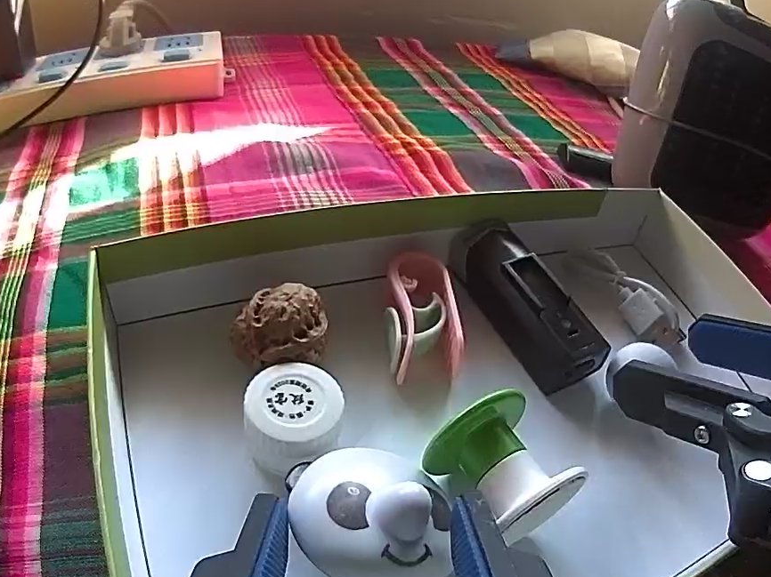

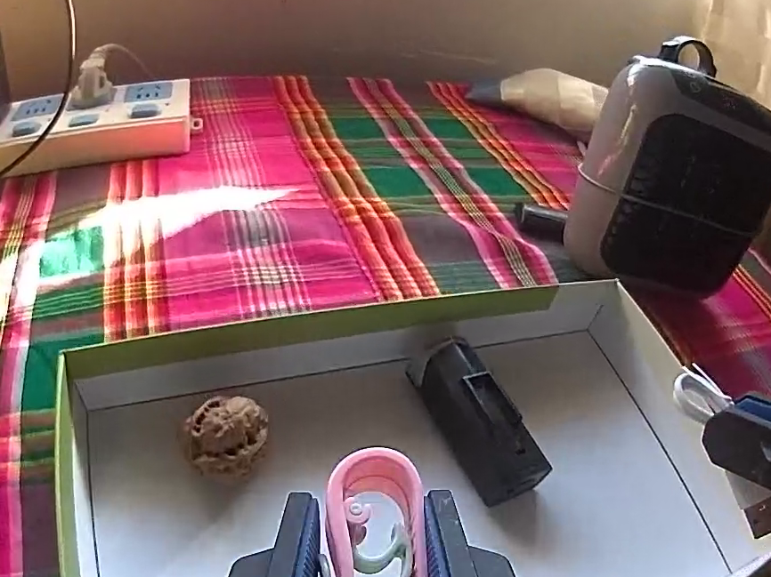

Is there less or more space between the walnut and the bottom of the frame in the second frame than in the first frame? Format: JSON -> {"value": "less"}
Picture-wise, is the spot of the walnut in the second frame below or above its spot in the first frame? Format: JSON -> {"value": "below"}
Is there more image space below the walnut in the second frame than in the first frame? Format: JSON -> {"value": "no"}
